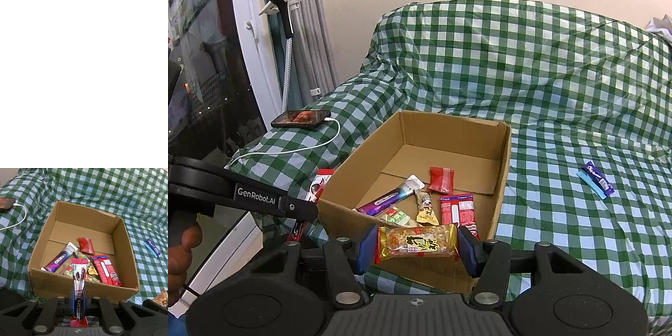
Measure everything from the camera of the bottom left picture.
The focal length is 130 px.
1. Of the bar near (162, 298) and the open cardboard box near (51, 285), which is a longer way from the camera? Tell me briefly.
Farther: the open cardboard box
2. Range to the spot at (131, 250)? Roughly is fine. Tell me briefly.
39 cm from the camera.
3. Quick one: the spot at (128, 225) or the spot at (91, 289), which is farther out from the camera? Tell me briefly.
Farther: the spot at (128, 225)
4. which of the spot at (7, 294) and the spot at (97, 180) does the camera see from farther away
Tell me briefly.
The spot at (97, 180) is more distant.
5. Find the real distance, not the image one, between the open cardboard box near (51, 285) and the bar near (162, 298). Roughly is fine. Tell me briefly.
roughly 23 cm
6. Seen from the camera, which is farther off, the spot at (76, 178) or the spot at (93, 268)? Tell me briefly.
The spot at (76, 178).
